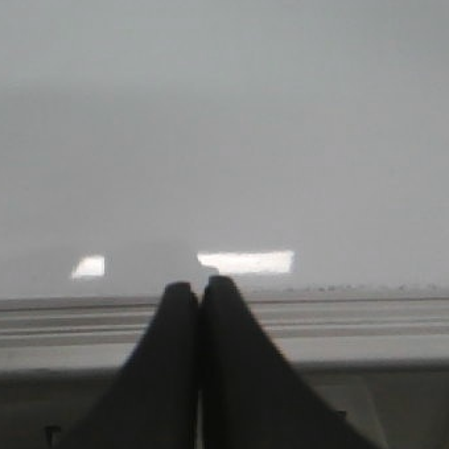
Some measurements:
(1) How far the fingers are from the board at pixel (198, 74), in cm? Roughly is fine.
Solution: 9 cm
